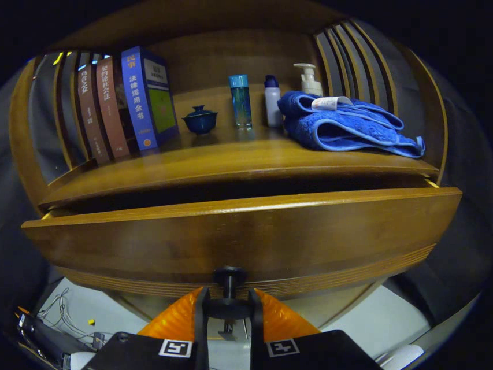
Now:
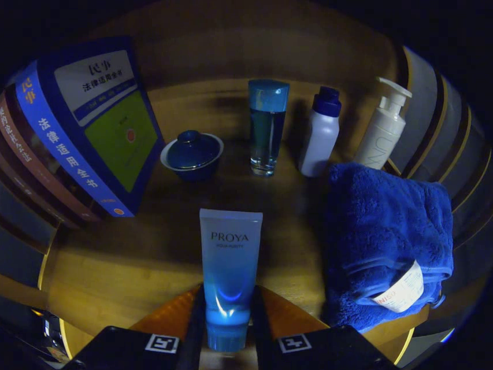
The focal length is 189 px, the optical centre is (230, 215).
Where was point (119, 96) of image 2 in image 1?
[161, 88]
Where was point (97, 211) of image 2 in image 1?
[132, 144]
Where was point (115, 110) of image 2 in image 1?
[159, 93]
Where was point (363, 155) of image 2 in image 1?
hidden
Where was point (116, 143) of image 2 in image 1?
[157, 106]
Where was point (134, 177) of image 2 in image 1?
[162, 129]
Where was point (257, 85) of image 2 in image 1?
[225, 79]
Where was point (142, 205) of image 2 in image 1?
[163, 142]
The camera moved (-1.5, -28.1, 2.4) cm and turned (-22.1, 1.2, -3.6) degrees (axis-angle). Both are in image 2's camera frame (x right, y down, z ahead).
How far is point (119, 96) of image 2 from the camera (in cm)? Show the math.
In image 1: (161, 88)
Lens distortion: too large to triangulate
Estimated depth ≈ 14.1 cm
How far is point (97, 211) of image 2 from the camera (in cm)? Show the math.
In image 1: (132, 144)
Lens distortion: too large to triangulate
Estimated depth ≈ 20.7 cm
